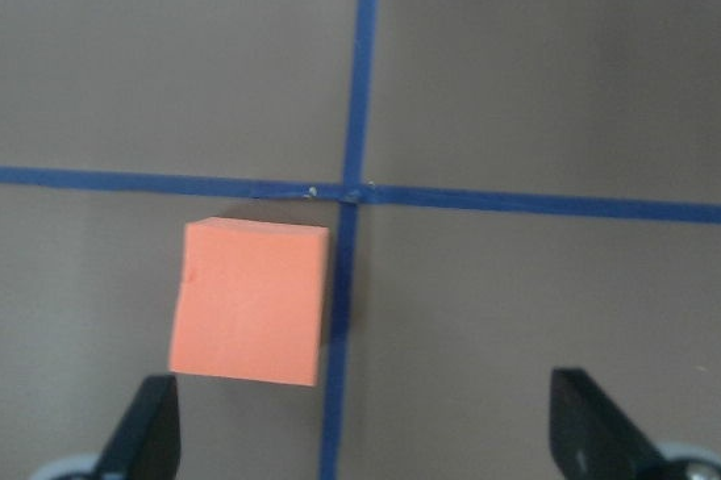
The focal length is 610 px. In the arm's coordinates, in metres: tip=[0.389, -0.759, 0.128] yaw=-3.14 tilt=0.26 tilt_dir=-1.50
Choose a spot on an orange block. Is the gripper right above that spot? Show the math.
Orange block: pixel (251, 282)
Spot straight below the gripper: (347, 328)
Error right in the image ≈ -0.039 m
Error up in the image ≈ 0.024 m
Image right, in the arm's axes = (cos(yaw), sin(yaw)) = (cos(-3.14), sin(-3.14)) = (-1.000, -0.002)
Image up, in the arm's axes = (-sin(yaw), cos(yaw)) = (0.002, -1.000)
Move = error right × image right + error up × image up = -0.039 × (-1.000, -0.002) + 0.024 × (0.002, -1.000) = (0.039, -0.024) m
Target = tip + move = (0.389, -0.759) + (0.039, -0.024) = (0.428, -0.783) m
Length of the move = √(0.039² + (-0.024)²) = 0.046 m
Lined up (within 0.02 m)? 0.046 ≥ 0.02, so no
